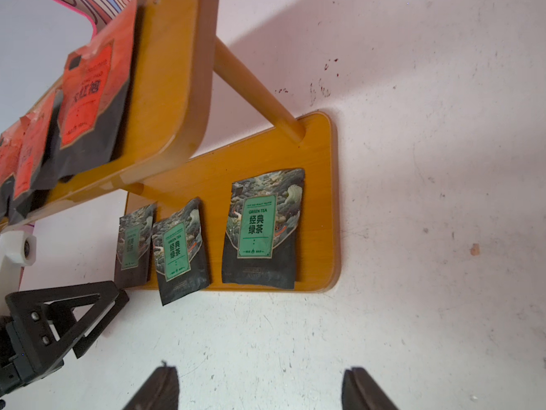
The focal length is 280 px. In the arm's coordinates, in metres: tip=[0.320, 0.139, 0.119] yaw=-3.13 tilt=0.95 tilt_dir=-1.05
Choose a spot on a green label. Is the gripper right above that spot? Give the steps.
Green label: at (257, 229)
Spot straight below the gripper: (361, 358)
Gap right in the picture: about -0.071 m
Gap up in the picture: about 0.089 m
Picture right, in the arm's axes = (cos(yaw), sin(yaw)) = (cos(-3.13), sin(-3.13)) = (-1.000, -0.012)
Picture up, in the arm's axes = (-sin(yaw), cos(yaw)) = (0.012, -1.000)
Move = gap right * picture right + gap up * picture up = -0.071 * (-1.000, -0.012) + 0.089 * (0.012, -1.000) = (0.072, -0.088) m
Target = tip + move = (0.320, 0.139) + (0.072, -0.088) = (0.392, 0.051) m
Length of the move = sqrt(0.072^2 + (-0.088)^2) = 0.114 m
Lined up (within 0.02 m)? 0.114 >= 0.02, so no
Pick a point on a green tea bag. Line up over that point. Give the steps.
Green tea bag: at (179, 248)
Spot straight below the gripper: (361, 358)
Gap right in the picture: about -0.168 m
Gap up in the picture: about 0.087 m
Picture right, in the arm's axes = (cos(yaw), sin(yaw)) = (cos(-3.13), sin(-3.13)) = (-1.000, -0.012)
Picture up, in the arm's axes = (-sin(yaw), cos(yaw)) = (0.012, -1.000)
Move = gap right * picture right + gap up * picture up = -0.168 * (-1.000, -0.012) + 0.087 * (0.012, -1.000) = (0.169, -0.085) m
Target = tip + move = (0.320, 0.139) + (0.169, -0.085) = (0.489, 0.054) m
Length of the move = sqrt(0.169^2 + (-0.085)^2) = 0.189 m
Lined up before the move (within 0.02 m)? 0.189 >= 0.02, so no
